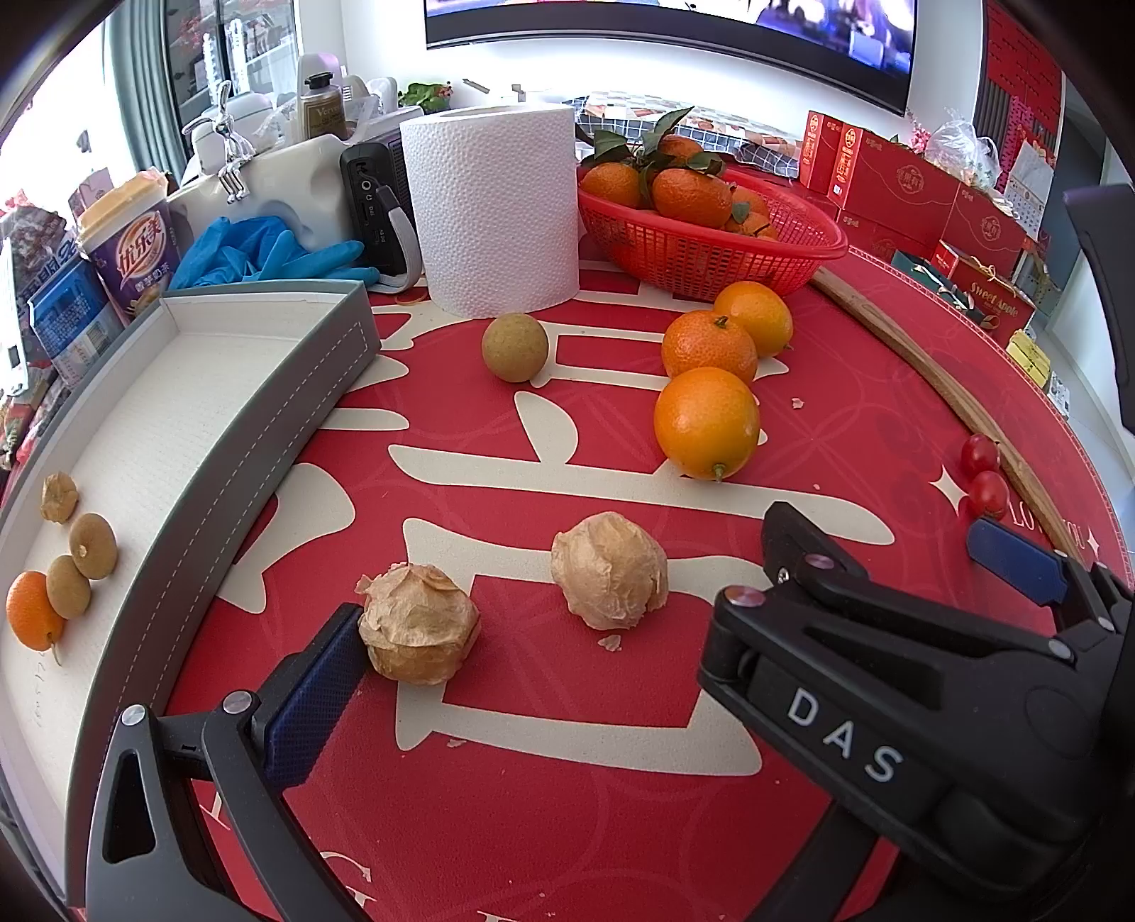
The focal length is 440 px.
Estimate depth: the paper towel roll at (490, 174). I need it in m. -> approx. 0.140 meters
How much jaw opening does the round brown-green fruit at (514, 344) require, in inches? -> approx. 1.0 inches
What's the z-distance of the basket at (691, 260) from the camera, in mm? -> approx. 176 millimeters
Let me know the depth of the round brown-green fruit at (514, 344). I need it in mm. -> approx. 152 millimeters
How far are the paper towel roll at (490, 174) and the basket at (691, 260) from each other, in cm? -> approx. 9.7 centimeters
